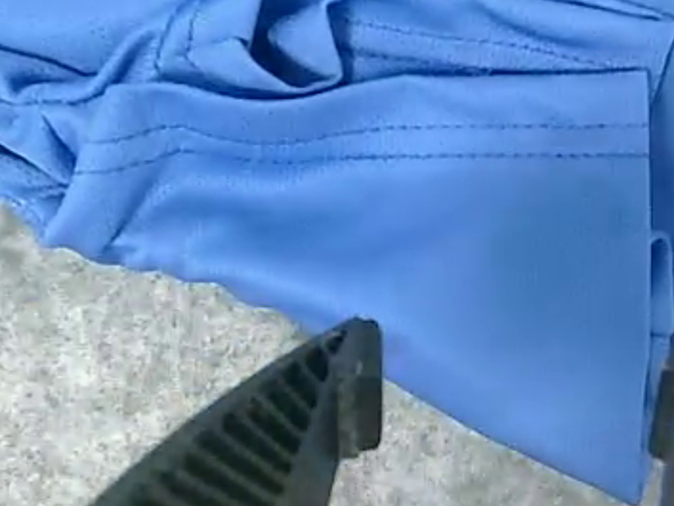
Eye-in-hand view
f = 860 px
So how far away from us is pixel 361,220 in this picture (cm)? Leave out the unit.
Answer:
16.5
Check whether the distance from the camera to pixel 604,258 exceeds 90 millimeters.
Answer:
Yes.
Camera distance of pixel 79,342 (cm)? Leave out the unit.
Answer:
19.7
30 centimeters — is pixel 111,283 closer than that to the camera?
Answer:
Yes.
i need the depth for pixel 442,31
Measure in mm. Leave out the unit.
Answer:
169
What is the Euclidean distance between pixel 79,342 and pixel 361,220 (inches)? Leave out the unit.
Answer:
2.9
